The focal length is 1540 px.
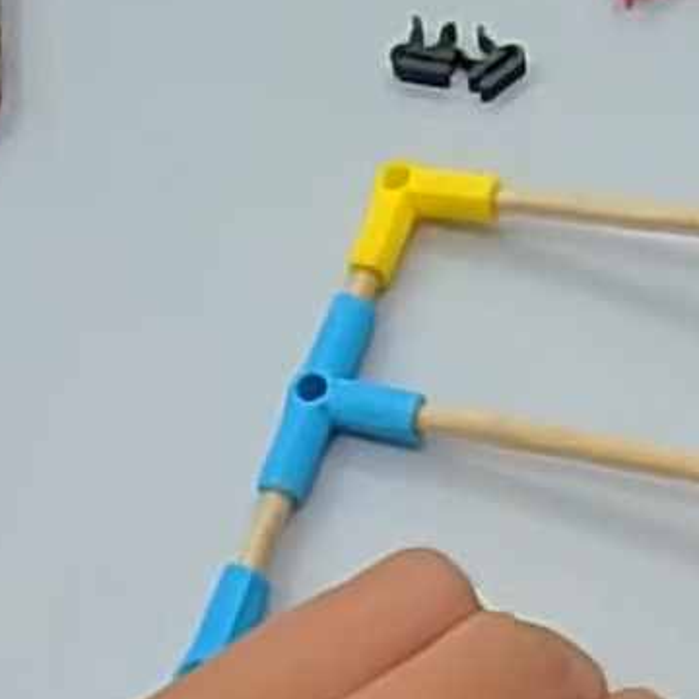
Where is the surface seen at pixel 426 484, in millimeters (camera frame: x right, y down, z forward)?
(14, 24, 281)

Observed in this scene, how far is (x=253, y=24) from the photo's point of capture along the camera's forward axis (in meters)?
0.340

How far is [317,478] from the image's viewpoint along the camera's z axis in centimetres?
28.3

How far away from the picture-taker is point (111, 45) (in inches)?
13.45

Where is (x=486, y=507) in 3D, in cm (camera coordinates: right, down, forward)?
(2.5, 2.9, 27.8)

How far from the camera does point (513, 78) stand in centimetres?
32.2

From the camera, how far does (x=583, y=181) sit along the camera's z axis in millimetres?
308

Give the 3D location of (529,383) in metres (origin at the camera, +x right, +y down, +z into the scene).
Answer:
(0.034, 0.006, 0.290)

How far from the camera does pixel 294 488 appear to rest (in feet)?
0.916

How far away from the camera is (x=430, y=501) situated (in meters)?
0.279

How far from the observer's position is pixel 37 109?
0.336 m

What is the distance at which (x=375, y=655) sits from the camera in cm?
21.1
